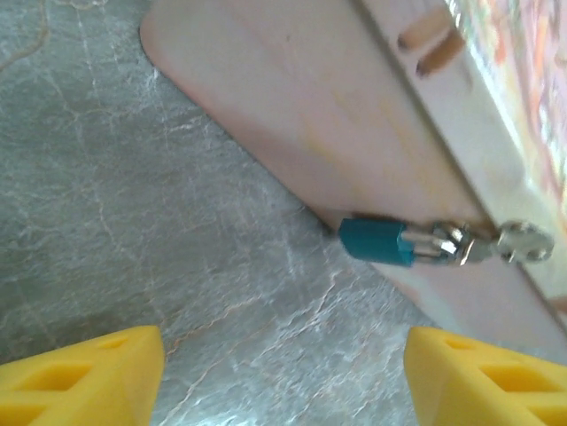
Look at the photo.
Operator: Horizontal and vertical move so the jaws point at the padlock seen at column 376, row 242? Reply in plain English.
Robot: Needs 3.5 centimeters to the right and 0.5 centimeters up to point at the padlock seen at column 376, row 242.
